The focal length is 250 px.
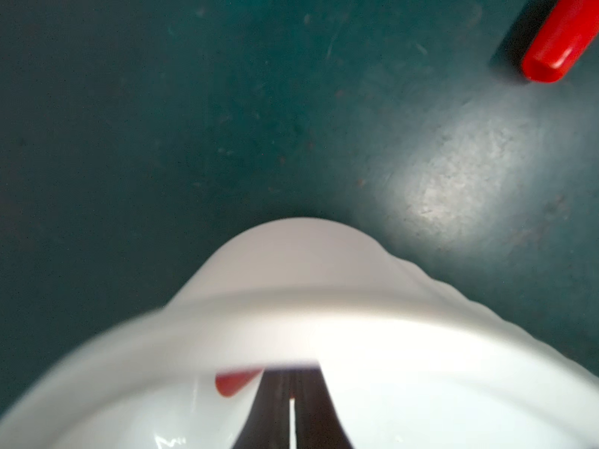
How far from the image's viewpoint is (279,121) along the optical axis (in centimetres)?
7.7

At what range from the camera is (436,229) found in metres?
0.090

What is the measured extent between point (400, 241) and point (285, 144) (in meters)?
0.051

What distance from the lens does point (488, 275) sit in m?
0.096

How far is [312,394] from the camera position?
6.9cm

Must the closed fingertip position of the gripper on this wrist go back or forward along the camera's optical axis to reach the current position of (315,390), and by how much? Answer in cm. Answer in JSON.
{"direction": "back", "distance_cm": 2.5}

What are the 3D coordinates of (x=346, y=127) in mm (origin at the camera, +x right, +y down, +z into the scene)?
(14, -28, 78)

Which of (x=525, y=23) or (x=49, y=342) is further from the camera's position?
(x=49, y=342)

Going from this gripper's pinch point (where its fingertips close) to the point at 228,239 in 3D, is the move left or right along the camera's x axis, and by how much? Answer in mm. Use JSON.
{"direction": "left", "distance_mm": 23}

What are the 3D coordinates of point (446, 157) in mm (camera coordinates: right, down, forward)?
(48, -21, 82)

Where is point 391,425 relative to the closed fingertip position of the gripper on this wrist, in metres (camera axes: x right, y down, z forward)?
(0.043, 0.036, 0.019)

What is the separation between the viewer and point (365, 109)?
0.252ft

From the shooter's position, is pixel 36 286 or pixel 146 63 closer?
pixel 146 63

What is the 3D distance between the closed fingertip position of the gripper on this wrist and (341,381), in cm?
2.5

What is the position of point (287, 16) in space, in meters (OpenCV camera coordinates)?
(-0.003, -0.054, 0.069)

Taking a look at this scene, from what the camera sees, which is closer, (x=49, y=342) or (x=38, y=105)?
(x=38, y=105)

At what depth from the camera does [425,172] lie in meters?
0.083

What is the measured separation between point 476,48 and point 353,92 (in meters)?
0.037

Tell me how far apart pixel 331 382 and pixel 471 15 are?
0.128 m

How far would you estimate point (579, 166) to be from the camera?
8.5cm

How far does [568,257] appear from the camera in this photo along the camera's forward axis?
95mm

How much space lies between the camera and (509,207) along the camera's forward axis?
3.47 inches

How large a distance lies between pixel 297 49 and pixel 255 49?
1.2 cm

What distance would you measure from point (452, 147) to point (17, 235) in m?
0.149

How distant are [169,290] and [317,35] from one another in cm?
9.4
